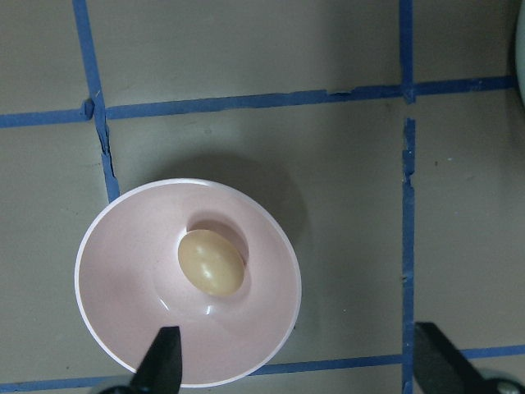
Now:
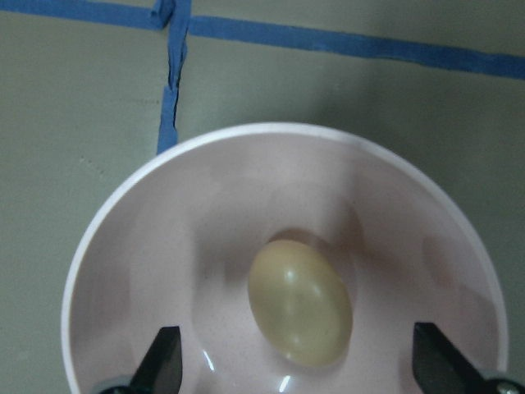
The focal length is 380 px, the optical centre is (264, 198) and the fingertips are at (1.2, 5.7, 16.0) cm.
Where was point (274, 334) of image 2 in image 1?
[199, 283]
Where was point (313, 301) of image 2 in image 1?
[217, 262]
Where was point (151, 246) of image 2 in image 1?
[117, 252]
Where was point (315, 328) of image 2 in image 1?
[222, 275]
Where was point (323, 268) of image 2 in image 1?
[219, 242]
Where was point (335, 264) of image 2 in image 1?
[229, 237]
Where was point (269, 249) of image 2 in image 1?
[185, 239]
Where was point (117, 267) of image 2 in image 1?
[100, 267]
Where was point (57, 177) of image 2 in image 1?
[50, 223]
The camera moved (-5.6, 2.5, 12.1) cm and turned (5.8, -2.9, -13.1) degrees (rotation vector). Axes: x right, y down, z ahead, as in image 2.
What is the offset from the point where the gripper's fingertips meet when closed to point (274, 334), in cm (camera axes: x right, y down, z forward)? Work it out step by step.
In image 1: (199, 283)
Lens distortion: small
Without the rotation = (199, 283) rotated by (-5.8, 2.9, 13.1) degrees = (195, 308)
Shift in x = 195 - 274 = -79 px
Pixels from centre = 195 - 264 = -69 px
Depth = (focal length · move right - pixels from centre · move ahead) / shift = (380 · (-5.6) - (-69) · 12.1) / (-79) = (-2128 - (-834.9)) / (-79) = -1293.1 / (-79) = 16.4 cm
Right of the camera = (x - centre x) · depth / focal length = (274 - 264) · 16.4 / 380 = 0.4 cm
Down from the camera = (y - centre y) · depth / focal length = (334 - 198) · 16.4 / 380 = 5.9 cm
Offset = (right, down, depth) - fingertips = (0.4, 5.9, 16.4) - (1.2, 5.7, 16.0) = (-0.8, 0.2, 0.4) cm
Is that point where the fingertips would close? yes
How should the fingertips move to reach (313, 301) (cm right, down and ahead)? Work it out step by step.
In image 1: (217, 262)
Lens distortion: small
Without the rotation = (217, 262) rotated by (-5.8, 2.9, 13.1) degrees = (218, 291)
Shift in x = 218 - 313 = -95 px
Pixels from centre = 218 - 264 = -46 px
Depth = (focal length · move right - pixels from centre · move ahead) / shift = (380 · (-5.6) - (-46) · 12.1) / (-95) = (-2128 - (-556.6)) / (-95) = -1571.4 / (-95) = 16.5 cm
Right of the camera = (x - centre x) · depth / focal length = (313 - 264) · 16.5 / 380 = 2.1 cm
Down from the camera = (y - centre y) · depth / focal length = (301 - 198) · 16.5 / 380 = 4.5 cm
Offset = (right, down, depth) - fingertips = (2.1, 4.5, 16.5) - (1.2, 5.7, 16.0) = (0.9, -1.2, 0.5) cm
Is that point where the fingertips would close? maybe
